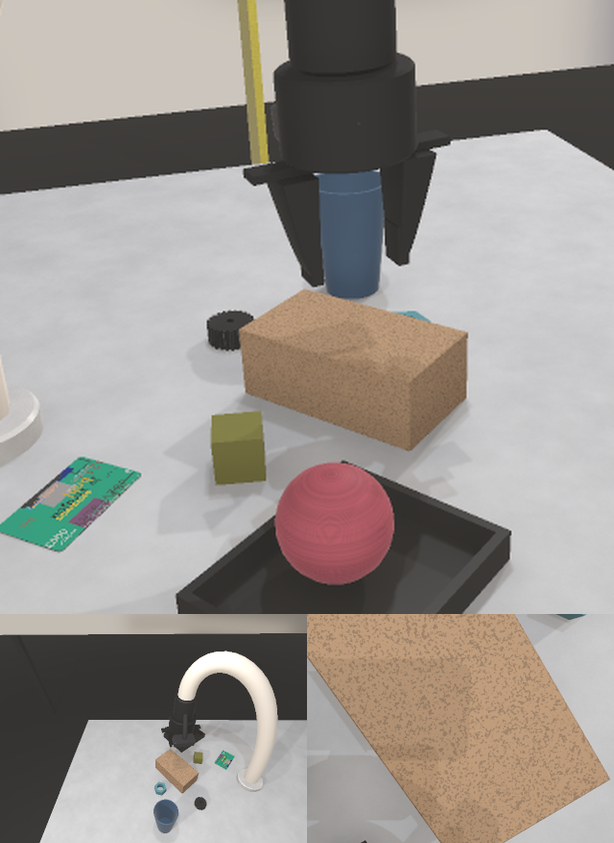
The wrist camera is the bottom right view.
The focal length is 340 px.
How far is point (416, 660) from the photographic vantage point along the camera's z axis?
0.139 meters

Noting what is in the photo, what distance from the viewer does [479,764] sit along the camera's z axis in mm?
150

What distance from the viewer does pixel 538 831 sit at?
8.74 inches

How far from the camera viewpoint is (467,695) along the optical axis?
14.3 centimetres

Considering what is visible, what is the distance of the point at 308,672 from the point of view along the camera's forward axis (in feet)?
0.622

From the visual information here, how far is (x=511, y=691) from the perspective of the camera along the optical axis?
0.145 meters

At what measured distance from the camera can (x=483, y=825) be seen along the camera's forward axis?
15.6cm

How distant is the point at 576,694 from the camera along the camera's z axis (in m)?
0.206

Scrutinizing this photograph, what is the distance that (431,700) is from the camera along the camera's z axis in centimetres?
14.3

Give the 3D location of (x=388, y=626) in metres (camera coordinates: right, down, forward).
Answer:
(-0.029, -0.041, 0.135)
